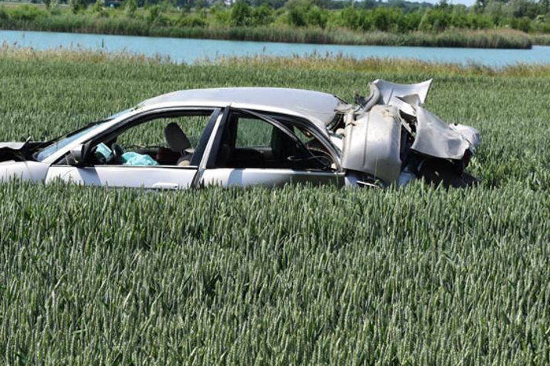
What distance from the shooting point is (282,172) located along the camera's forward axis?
752cm

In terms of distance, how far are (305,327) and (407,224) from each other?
2695 millimetres

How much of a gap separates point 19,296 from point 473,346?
2412mm

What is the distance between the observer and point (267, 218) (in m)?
6.94

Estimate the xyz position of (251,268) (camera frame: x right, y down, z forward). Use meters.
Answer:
(-0.14, 0.52, 5.62)

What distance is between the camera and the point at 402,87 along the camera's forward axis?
888cm

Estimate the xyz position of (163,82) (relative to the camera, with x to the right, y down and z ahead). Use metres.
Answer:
(-3.12, -2.83, 25.58)

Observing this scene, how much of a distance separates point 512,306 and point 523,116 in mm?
15837

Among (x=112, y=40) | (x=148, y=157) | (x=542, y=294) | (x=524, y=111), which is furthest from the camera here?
(x=112, y=40)

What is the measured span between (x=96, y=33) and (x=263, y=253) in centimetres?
7165

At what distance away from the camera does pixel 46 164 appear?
7.90 metres

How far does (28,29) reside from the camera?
7316cm

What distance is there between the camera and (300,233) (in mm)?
6797

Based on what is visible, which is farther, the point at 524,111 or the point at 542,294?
the point at 524,111

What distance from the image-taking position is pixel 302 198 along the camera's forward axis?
24.1ft

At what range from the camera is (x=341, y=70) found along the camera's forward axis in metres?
33.4

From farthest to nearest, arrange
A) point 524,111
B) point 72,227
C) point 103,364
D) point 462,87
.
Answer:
point 462,87, point 524,111, point 72,227, point 103,364

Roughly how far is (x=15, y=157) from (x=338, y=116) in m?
2.96

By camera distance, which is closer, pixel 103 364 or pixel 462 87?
pixel 103 364

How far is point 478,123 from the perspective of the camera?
54.8ft

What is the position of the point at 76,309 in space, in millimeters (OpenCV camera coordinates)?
(-1041, 666, 4799)

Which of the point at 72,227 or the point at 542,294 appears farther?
the point at 72,227

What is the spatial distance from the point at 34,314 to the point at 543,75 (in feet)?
116
